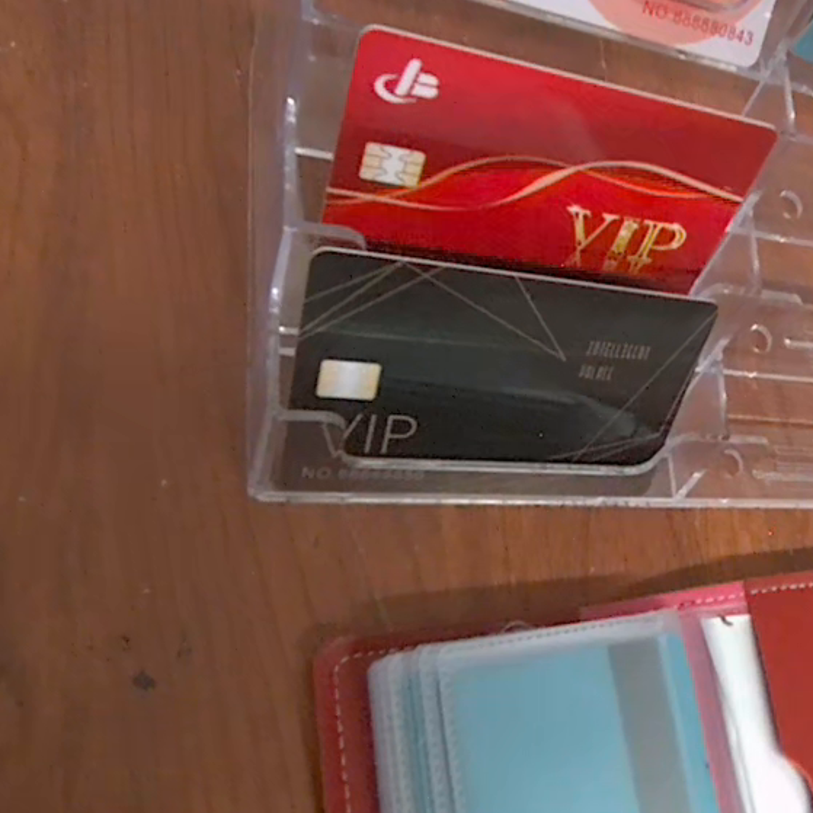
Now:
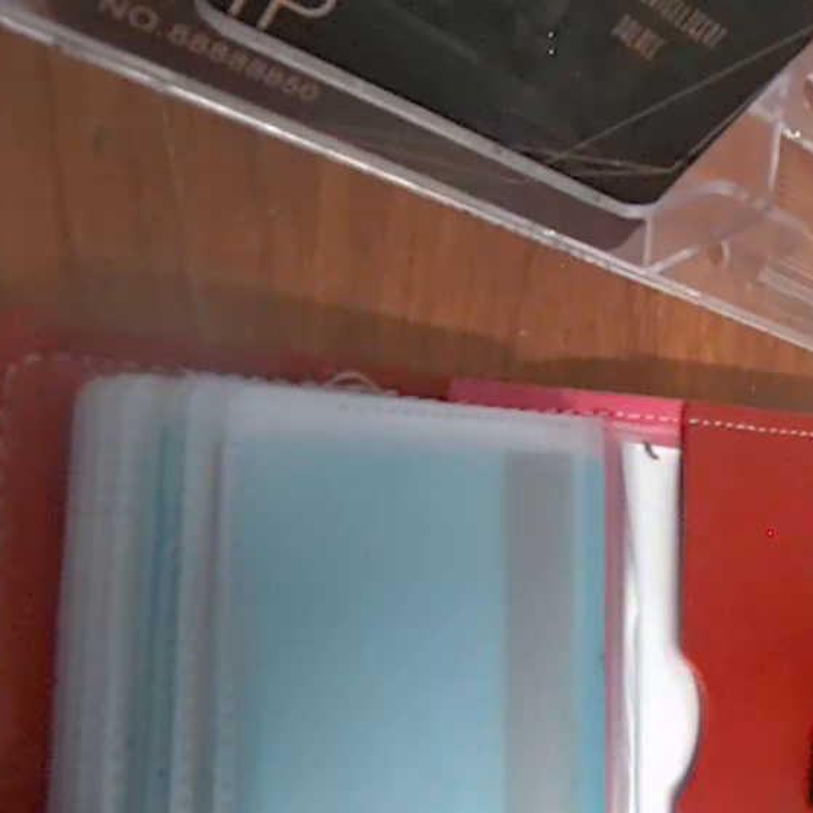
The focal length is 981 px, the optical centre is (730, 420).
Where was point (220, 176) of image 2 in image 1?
[383, 538]
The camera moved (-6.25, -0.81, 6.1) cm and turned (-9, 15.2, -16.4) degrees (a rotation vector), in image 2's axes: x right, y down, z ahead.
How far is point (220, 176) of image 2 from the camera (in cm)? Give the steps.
Same point in image 1: (383, 538)
Lens distortion: small, but non-square pixels can throw off triangulation
Estimated depth ≈ 12.4 cm
